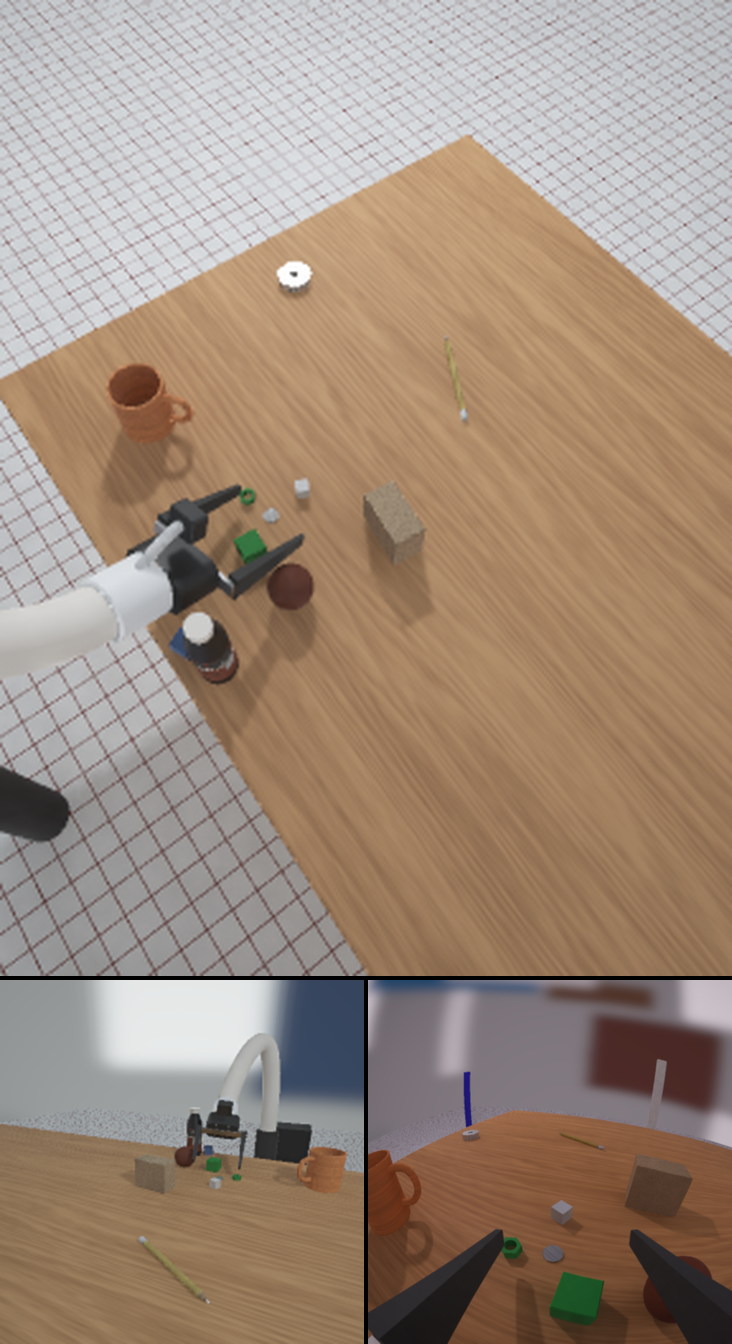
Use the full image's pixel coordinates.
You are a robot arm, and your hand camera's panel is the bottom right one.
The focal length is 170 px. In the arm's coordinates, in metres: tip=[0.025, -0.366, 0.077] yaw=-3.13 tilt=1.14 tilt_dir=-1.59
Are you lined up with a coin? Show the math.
Coin: pixel (552, 1254)
Spot straight below the gripper: (564, 1260)
Gap right in the image ~ -0.012 m
Gap up in the image ~ 0.006 m
Image right, in the arm's axes = (cos(yaw), sin(yaw)) = (cos(-3.13), sin(-3.13)) = (-1.000, -0.012)
Image up, in the arm's axes = (-sin(yaw), cos(yaw)) = (0.012, -1.000)
Move = gap right * image right + gap up * image up = -0.012 * (-1.000, -0.012) + 0.006 * (0.012, -1.000) = (0.012, -0.006) m
Goal = tip + move = (0.025, -0.366) + (0.012, -0.006) = (0.037, -0.372) m
Length of the move = sqrt(0.012**2 + (-0.006)**2) = 0.013 m
Lined up (within 0.02 m)? 0.013 < 0.02, so yes
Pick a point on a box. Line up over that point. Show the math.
Box: pixel (657, 1185)
Spot straight below the gripper: (564, 1260)
Gap right in the image ~ 0.113 m
Gap up in the image ~ 0.074 m
Image right, in the arm's axes = (cos(yaw), sin(yaw)) = (cos(-3.13), sin(-3.13)) = (-1.000, -0.012)
Image up, in the arm's axes = (-sin(yaw), cos(yaw)) = (0.012, -1.000)
Move = gap right * image right + gap up * image up = 0.113 * (-1.000, -0.012) + 0.074 * (0.012, -1.000) = (-0.112, -0.075) m
Goal = tip + move = (0.025, -0.366) + (-0.112, -0.075) = (-0.087, -0.441) m
Length of the move = sqrt((-0.112)**2 + (-0.075)**2) = 0.135 m
Already lined up (within 0.02 m)? 0.135 >= 0.02, so no
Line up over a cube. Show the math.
Cube: pixel (561, 1212)
Spot straight below the gripper: (564, 1260)
Gap right in the image ~ -0.005 m
Gap up in the image ~ 0.052 m
Image right, in the arm's axes = (cos(yaw), sin(yaw)) = (cos(-3.13), sin(-3.13)) = (-1.000, -0.012)
Image up, in the arm's axes = (-sin(yaw), cos(yaw)) = (0.012, -1.000)
Move = gap right * image right + gap up * image up = -0.005 * (-1.000, -0.012) + 0.052 * (0.012, -1.000) = (0.006, -0.052) m
Goal = tip + move = (0.025, -0.366) + (0.006, -0.052) = (0.031, -0.418) m
Length of the move = sqrt(0.006**2 + (-0.052)**2) = 0.052 m
Already lined up (within 0.02 m)? 0.052 >= 0.02, so no
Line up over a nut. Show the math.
Nut: pixel (513, 1243)
Spot straight below the gripper: (564, 1260)
Gap right in the image ~ -0.052 m
Gap up in the image ~ 0.013 m
Image right, in the arm's axes = (cos(yaw), sin(yaw)) = (cos(-3.13), sin(-3.13)) = (-1.000, -0.012)
Image up, in the arm's axes = (-sin(yaw), cos(yaw)) = (0.012, -1.000)
Move = gap right * image right + gap up * image up = -0.052 * (-1.000, -0.012) + 0.013 * (0.012, -1.000) = (0.052, -0.012) m
Goal = tip + move = (0.025, -0.366) + (0.052, -0.012) = (0.077, -0.378) m
Length of the move = sqrt(0.052**2 + (-0.012)**2) = 0.053 m
Already lined up (within 0.02 m)? 0.053 >= 0.02, so no
